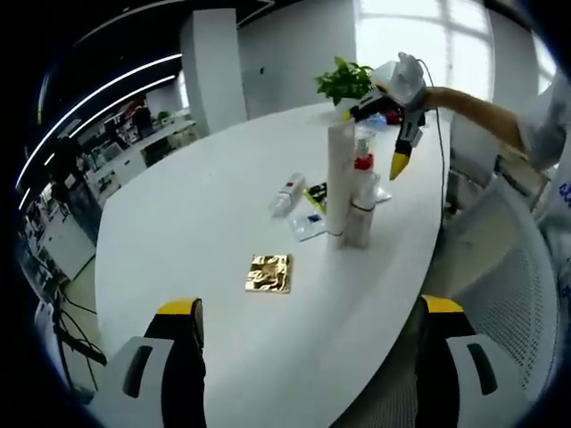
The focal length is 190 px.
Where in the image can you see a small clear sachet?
(309, 226)

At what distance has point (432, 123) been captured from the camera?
3.367 ft

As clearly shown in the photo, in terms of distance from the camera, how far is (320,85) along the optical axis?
0.874m

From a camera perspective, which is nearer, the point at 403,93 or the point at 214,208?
the point at 403,93

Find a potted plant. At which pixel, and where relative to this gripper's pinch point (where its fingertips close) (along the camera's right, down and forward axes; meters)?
(347, 82), offset (0.237, -0.783, 0.670)

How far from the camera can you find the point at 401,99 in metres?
0.206

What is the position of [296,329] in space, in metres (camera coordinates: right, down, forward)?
(-0.008, 0.134, 0.204)

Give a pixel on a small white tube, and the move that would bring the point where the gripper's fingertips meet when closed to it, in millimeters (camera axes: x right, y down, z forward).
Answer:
(286, 193), offset (-30, -101, 241)

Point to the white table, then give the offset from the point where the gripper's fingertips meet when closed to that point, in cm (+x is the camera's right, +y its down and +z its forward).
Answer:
(197, 224), offset (-22.4, -4.1, 23.6)

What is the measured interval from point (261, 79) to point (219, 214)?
3039 millimetres

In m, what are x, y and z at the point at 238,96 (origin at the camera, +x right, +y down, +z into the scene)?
(-0.970, -1.841, 2.273)

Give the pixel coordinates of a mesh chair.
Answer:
(526, 293)

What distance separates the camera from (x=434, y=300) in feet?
0.283

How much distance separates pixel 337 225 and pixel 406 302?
0.147 m

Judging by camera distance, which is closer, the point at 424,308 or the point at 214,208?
the point at 424,308

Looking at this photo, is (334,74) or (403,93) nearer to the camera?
(403,93)

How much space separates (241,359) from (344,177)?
254 millimetres

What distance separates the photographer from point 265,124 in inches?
37.67

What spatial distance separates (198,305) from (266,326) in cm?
14.6

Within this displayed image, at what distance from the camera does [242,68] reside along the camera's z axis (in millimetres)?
2345

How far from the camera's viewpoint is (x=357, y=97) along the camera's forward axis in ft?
2.647

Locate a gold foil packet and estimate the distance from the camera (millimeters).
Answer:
(270,274), 264 millimeters

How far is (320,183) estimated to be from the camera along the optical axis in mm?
436
